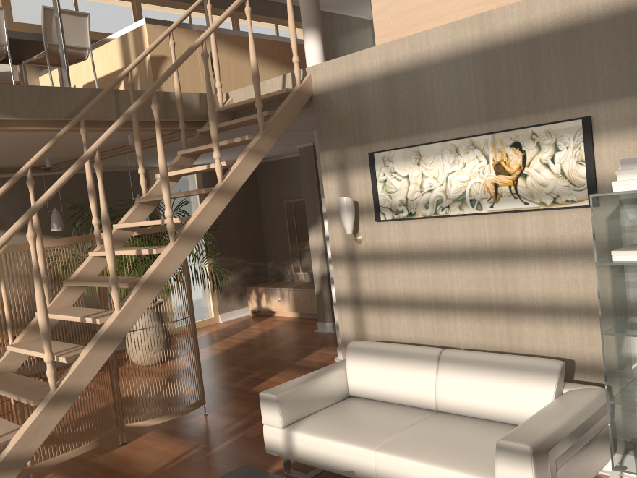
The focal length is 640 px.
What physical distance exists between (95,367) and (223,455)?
4.59ft

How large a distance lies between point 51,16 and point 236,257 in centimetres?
533

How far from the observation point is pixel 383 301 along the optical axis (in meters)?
4.60

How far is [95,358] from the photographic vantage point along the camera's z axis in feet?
11.5

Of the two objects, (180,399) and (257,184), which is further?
(257,184)

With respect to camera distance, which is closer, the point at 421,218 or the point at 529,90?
the point at 529,90

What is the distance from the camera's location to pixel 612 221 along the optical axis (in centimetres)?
307

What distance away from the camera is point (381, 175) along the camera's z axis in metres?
4.46

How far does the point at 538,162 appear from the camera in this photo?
12.1 feet

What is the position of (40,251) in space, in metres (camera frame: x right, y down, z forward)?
(-1.84, 0.08, 4.23)

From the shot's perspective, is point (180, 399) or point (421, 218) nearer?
point (421, 218)

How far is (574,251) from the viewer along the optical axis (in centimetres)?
361

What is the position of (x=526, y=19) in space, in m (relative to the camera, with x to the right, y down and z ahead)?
(1.17, -1.24, 3.64)

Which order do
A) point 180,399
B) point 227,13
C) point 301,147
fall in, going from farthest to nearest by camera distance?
point 301,147 → point 180,399 → point 227,13

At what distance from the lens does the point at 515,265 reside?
12.7 feet

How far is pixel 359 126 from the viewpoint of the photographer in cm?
455

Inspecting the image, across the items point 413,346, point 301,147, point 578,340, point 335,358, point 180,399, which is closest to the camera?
point 578,340

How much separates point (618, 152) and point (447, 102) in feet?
3.58

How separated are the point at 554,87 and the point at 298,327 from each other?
5747 mm

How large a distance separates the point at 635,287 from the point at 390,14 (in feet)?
8.13

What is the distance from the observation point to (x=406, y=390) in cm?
392

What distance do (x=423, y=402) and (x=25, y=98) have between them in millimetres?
3280

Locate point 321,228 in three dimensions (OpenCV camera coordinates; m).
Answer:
(0.04, -0.13, 8.05)
